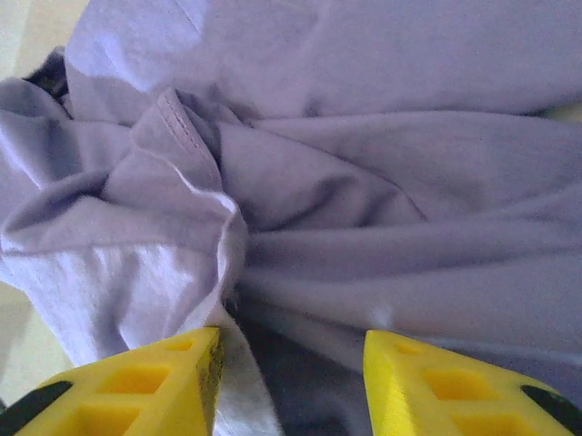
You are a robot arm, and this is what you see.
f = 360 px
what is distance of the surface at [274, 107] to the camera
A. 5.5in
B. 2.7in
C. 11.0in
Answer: A.
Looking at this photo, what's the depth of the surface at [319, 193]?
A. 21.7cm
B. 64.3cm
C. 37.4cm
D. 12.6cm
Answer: D.
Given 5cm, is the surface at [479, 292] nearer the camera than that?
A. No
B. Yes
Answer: A.
